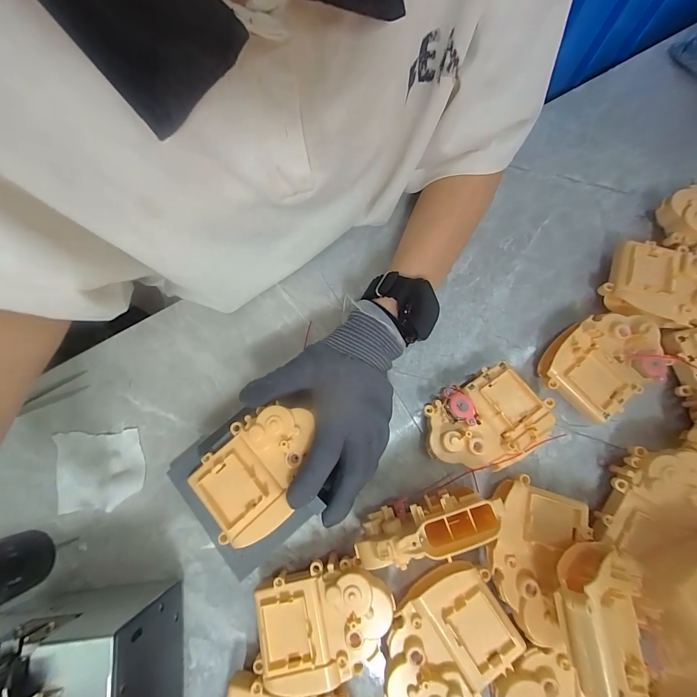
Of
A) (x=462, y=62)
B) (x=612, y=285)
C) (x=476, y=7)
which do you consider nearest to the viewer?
(x=476, y=7)

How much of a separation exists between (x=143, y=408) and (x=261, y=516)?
16.5 centimetres

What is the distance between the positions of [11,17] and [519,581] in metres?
0.400

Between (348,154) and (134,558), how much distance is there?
364 millimetres

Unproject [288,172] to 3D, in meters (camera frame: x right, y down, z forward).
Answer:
(-0.039, -0.115, 0.220)

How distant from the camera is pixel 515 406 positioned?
27.6 centimetres

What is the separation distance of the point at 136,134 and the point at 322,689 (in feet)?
1.182

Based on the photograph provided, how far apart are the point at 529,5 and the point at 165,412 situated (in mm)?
407

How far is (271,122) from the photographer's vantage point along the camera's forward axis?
19.2cm

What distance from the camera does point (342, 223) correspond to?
317 mm

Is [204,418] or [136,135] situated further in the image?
[204,418]

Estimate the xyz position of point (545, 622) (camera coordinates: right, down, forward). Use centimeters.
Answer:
(13.5, 18.8, 23.1)

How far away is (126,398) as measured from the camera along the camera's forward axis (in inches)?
12.42

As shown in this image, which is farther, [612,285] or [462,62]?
[612,285]

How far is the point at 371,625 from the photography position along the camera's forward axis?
0.237 meters

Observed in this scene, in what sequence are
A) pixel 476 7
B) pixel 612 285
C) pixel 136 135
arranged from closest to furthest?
1. pixel 136 135
2. pixel 476 7
3. pixel 612 285

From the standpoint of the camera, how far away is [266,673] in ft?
0.773

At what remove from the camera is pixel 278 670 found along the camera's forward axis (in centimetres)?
23.5

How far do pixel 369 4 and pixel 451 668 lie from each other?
39.3 cm

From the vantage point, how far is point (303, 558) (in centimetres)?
27.8

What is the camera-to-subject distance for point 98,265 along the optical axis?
23.8cm

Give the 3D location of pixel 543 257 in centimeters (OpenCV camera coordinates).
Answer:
(19.8, -9.3, 34.2)

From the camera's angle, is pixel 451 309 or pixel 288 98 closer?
pixel 288 98
